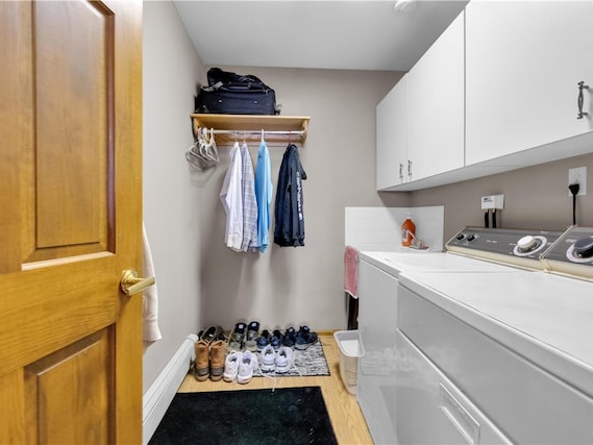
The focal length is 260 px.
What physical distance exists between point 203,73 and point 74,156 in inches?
79.2

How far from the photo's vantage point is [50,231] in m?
0.52

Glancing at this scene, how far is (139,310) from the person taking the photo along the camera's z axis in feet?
2.63

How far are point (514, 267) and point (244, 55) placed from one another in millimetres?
2272

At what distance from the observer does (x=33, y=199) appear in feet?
1.60

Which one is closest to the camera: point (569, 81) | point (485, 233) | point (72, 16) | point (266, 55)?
point (72, 16)

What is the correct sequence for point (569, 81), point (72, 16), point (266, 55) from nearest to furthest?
point (72, 16), point (569, 81), point (266, 55)

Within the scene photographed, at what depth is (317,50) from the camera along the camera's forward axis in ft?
6.56

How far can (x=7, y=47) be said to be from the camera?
44cm

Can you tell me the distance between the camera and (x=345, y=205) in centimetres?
232

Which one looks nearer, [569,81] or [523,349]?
[523,349]

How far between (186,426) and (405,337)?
128 cm

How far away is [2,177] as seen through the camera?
43 centimetres

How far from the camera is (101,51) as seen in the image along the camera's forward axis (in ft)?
2.09

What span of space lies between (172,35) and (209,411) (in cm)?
225

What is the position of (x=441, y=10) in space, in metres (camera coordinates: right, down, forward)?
(0.91, -1.32, 1.59)

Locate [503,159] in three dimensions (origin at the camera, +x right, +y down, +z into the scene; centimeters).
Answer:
(84, -25, 102)

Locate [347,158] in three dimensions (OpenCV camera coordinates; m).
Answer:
(0.46, -0.58, 2.31)

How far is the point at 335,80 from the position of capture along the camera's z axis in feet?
7.47

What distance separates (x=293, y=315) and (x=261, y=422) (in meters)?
0.96

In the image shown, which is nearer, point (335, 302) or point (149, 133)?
point (149, 133)

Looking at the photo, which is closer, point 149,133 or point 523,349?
point 523,349

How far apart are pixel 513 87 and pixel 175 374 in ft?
7.16
